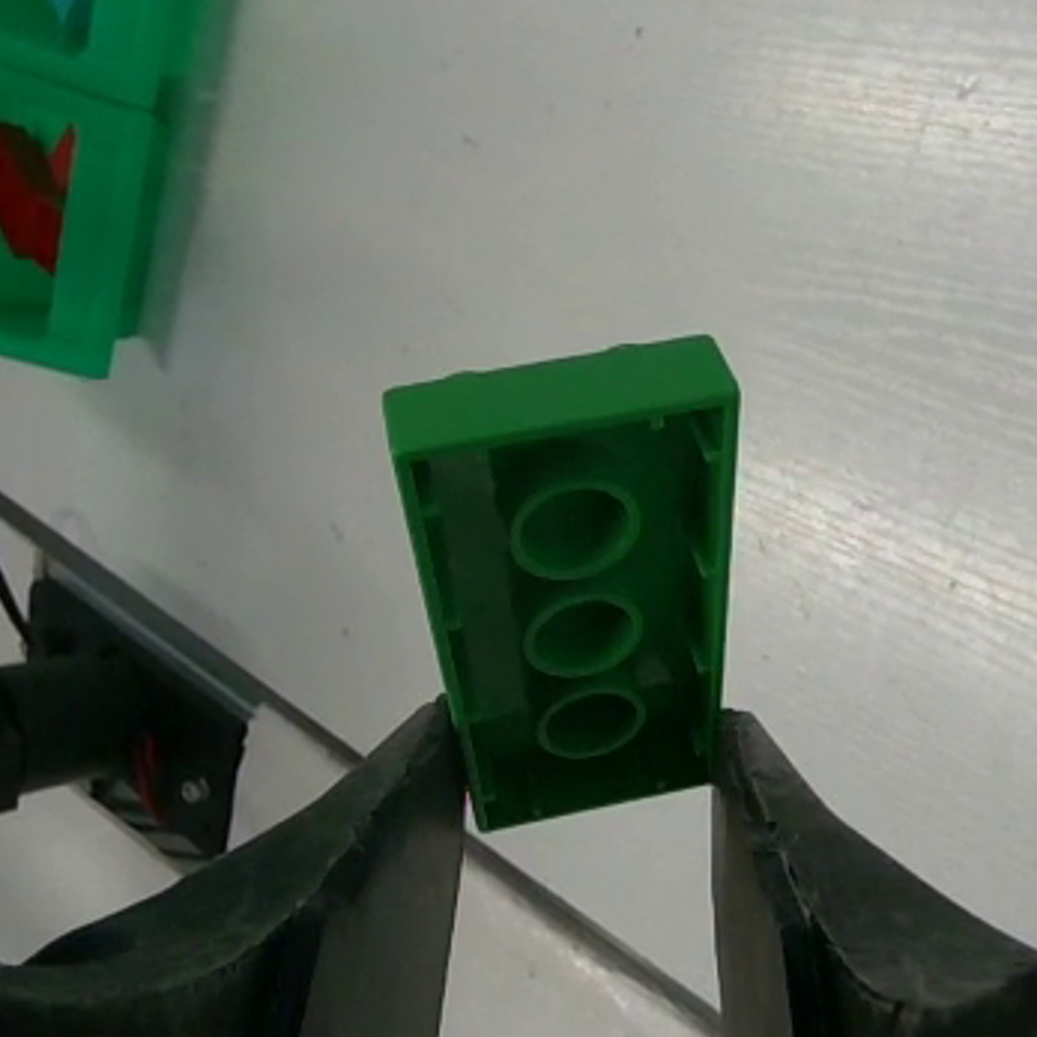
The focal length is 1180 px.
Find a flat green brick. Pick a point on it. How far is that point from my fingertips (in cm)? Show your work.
Where the fingertips would meet: at (588, 734), depth ≈ 14.9 cm
Flat green brick: at (569, 581), depth ≈ 11.8 cm
Forward = object depth - fingertip depth = 11.8 - 14.9 = -3.1 cm
Right of the fingertips ≈ -0.1 cm
Down from the fingertips ≈ -1.9 cm
Total distance = sqrt(forward^2 + right^2 + down^2) = sqrt((-3.1)^2 + (-0.1)^2 + (-1.9)^2) = 3.6 cm
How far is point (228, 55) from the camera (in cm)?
47.8
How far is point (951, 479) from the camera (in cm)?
30.2
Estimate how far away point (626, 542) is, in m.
0.116
